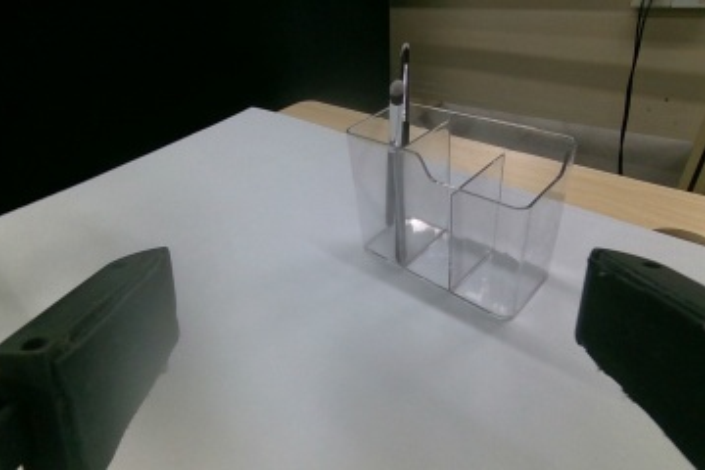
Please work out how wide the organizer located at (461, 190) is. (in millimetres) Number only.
133
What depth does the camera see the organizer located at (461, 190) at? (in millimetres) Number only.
233
